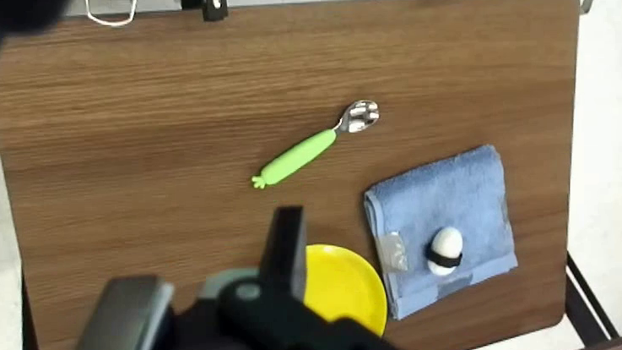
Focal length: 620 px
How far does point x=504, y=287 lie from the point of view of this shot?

77.4 cm

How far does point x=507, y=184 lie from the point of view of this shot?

73.2 cm

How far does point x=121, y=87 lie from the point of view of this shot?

57.8 cm

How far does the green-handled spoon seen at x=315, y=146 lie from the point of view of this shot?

63.6 cm

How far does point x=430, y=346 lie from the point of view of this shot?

76.4 cm

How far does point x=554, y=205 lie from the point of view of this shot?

76.2 cm

